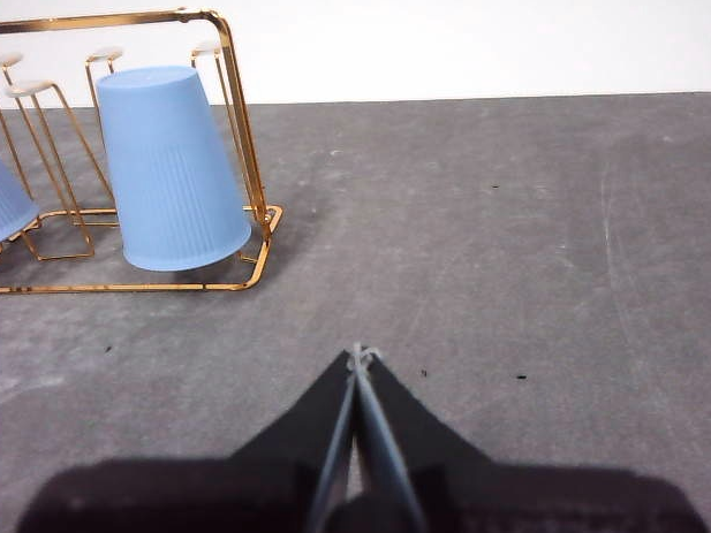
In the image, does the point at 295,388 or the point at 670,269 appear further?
the point at 670,269

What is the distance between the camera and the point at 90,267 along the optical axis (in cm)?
40.9

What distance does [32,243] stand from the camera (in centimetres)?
44.8

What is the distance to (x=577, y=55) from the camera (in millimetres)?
674

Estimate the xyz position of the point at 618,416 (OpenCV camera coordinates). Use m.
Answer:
(0.131, 0.075, 0.260)

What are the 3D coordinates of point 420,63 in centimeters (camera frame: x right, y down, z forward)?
(8.8, -27.6, 70.5)

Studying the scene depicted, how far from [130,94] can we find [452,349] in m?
0.227

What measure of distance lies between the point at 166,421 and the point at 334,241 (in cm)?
19.6

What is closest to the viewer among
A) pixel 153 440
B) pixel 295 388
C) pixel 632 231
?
pixel 153 440

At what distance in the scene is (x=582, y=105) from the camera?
2.162ft

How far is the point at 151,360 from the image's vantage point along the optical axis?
316mm

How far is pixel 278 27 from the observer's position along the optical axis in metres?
0.702

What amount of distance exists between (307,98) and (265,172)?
0.250m

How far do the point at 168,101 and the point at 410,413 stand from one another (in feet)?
0.817

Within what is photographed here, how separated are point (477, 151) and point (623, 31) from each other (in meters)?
0.284

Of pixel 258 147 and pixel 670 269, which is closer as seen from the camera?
pixel 670 269

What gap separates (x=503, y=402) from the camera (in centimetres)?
27.2

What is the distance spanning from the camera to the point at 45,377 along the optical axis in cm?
31.0

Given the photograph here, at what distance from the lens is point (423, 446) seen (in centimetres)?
8.4

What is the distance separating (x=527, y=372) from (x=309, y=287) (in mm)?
157

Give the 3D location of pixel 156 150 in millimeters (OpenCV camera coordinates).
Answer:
(-111, -65, 291)

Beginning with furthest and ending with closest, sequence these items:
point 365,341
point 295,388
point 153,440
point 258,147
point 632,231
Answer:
point 258,147 > point 632,231 > point 365,341 > point 295,388 > point 153,440

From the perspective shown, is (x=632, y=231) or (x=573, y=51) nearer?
(x=632, y=231)
